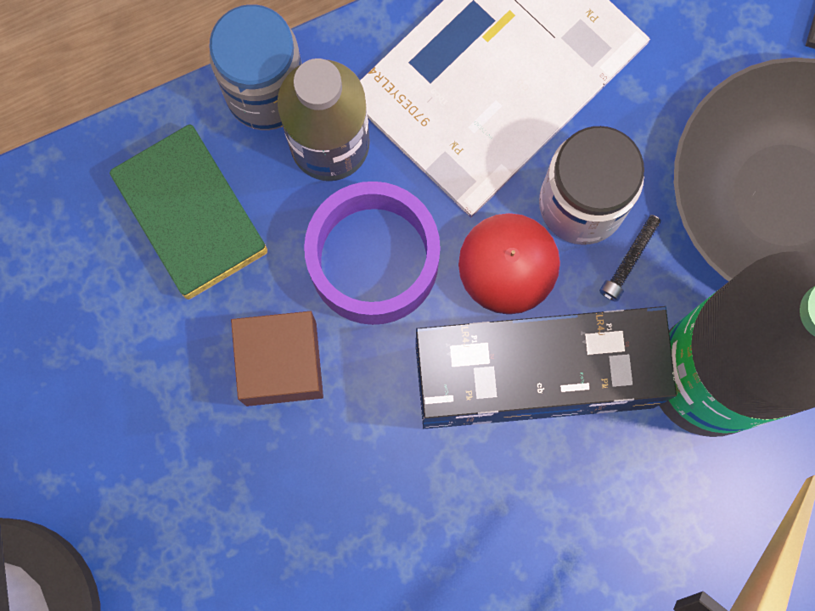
the sponge @ (188, 211) observed depth - 103.7 centimeters.
the surface at (98, 35) range from camera - 199.7 centimeters.
depth to the surface at (293, 18) - 200.1 centimeters.
the block @ (277, 358) camera distance - 99.1 centimeters.
